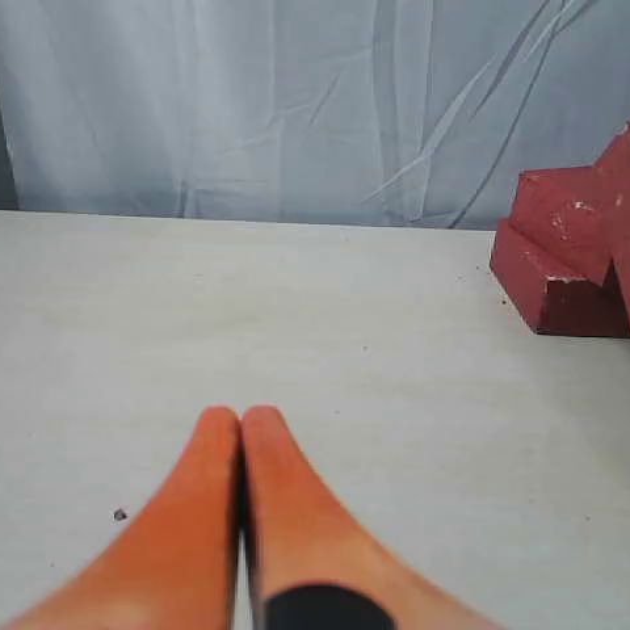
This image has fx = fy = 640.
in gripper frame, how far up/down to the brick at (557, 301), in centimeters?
11.1cm down
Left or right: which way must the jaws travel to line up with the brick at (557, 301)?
right
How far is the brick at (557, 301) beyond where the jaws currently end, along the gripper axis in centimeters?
about 35.4cm
